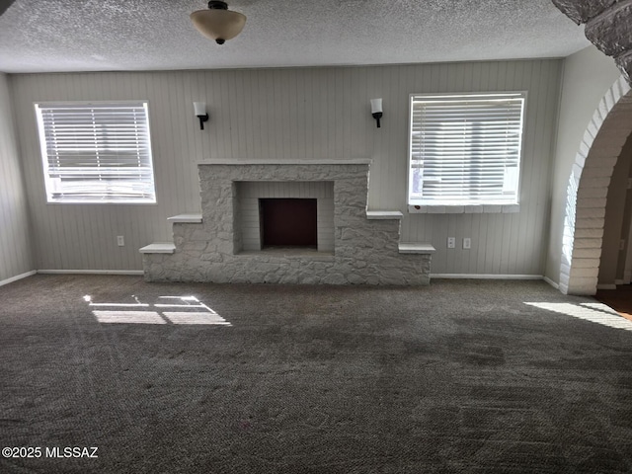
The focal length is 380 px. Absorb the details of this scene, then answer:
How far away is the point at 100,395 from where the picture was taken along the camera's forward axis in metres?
2.18

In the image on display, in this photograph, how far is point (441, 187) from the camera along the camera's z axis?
168 inches

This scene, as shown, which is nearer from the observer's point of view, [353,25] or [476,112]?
[353,25]

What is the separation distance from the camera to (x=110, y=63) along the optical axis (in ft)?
12.8

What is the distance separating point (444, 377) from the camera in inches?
91.4

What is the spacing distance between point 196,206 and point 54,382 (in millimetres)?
2516

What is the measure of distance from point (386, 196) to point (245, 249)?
1.80 meters

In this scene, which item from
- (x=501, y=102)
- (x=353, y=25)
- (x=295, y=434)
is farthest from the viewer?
(x=501, y=102)

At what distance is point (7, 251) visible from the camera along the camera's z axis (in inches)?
173

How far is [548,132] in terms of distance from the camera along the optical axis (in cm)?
402

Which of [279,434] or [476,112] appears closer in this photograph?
[279,434]

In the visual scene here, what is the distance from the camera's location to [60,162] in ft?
14.9

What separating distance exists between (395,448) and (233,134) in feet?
11.8

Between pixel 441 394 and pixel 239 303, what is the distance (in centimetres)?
209

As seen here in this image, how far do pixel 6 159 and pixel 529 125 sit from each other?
5894mm

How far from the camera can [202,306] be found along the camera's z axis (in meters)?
3.56

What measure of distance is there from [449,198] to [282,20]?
260 cm

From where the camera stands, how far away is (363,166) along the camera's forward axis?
4.03 metres

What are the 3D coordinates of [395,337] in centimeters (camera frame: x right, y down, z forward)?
(61, 77, 288)

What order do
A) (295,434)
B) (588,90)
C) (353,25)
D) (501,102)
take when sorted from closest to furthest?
(295,434) < (353,25) < (588,90) < (501,102)

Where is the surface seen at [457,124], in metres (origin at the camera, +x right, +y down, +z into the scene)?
(1.56, -1.23, 4.13)

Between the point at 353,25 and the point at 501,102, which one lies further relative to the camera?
the point at 501,102

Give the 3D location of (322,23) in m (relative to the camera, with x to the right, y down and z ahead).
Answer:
(0.05, -1.63, 2.86)
